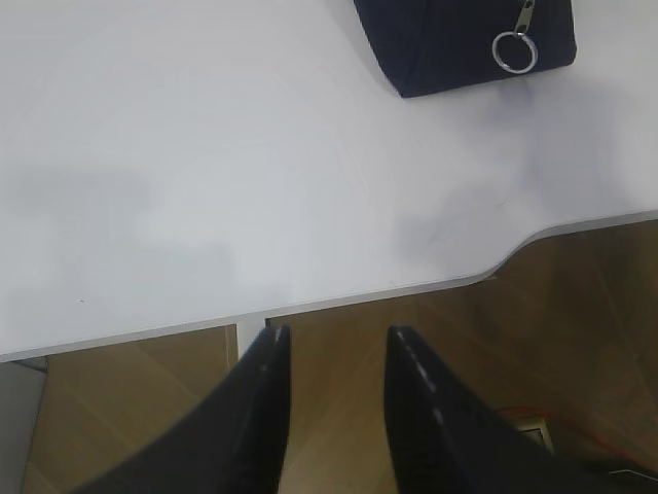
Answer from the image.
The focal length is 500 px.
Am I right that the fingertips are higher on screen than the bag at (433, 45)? No.
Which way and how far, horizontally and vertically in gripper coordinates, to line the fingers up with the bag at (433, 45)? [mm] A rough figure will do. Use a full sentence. Aligning the claw with the bag at (433, 45) in the tool frame takes 67mm right and 69mm up.
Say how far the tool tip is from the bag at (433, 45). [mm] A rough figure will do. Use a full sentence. The distance from the fingertips to the bag is 288mm.
